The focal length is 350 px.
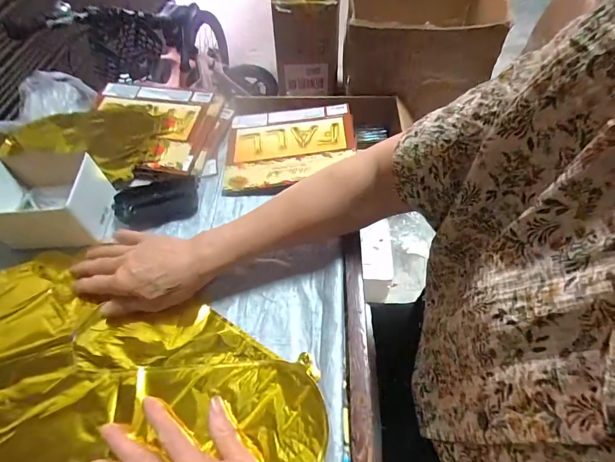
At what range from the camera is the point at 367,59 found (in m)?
1.225

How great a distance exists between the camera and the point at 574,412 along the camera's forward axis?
188 millimetres

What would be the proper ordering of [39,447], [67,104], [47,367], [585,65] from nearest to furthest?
[585,65], [39,447], [47,367], [67,104]

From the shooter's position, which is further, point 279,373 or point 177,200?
point 177,200

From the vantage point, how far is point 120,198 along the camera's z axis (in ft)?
1.599

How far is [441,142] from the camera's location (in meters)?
0.297

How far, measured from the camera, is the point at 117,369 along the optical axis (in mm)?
366

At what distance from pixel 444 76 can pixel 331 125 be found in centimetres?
100.0

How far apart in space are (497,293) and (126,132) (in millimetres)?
543

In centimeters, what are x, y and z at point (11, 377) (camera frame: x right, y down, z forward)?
(-30.8, 15.2, 36.5)

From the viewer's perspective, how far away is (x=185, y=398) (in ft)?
1.162

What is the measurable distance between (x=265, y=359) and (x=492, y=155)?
0.929 ft

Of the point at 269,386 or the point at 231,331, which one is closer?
the point at 269,386

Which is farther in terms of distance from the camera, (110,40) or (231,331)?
(110,40)

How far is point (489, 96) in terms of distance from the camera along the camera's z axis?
26.5 centimetres

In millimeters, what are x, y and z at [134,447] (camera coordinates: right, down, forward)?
(-157, 196, 318)

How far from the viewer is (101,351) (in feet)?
1.242

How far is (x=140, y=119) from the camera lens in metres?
0.554

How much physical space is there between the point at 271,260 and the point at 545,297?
0.944 ft

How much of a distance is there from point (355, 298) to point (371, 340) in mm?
165

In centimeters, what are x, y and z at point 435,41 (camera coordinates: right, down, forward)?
(42.4, -62.7, 115.7)

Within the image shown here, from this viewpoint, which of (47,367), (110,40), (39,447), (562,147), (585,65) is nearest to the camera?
(585,65)

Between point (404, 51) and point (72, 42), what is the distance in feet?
3.206
